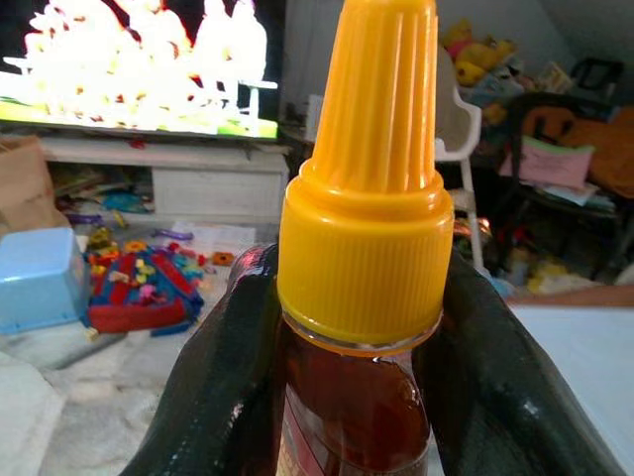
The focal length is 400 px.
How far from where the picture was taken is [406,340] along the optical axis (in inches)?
2.52

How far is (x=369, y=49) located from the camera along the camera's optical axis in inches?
2.28

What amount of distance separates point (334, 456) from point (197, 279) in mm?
1400

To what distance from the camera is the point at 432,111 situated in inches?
2.41

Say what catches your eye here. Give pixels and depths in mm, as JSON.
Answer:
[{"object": "yellow cap", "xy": [366, 189], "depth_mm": 59}]

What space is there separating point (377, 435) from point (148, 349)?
46.66 inches

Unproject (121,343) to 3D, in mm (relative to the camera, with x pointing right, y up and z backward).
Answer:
(-544, -316, -1126)

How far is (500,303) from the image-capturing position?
6.9cm

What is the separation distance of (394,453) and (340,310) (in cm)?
3.3

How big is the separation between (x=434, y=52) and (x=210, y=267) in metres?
1.478

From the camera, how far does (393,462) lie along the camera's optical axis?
0.073 m

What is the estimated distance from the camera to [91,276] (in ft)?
4.305

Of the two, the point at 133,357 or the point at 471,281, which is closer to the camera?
the point at 471,281

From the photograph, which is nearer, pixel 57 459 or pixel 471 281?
pixel 471 281

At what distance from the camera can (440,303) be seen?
0.222 feet

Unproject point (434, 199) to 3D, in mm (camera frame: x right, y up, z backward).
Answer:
(18, 5, -61)

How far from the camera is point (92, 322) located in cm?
113.5
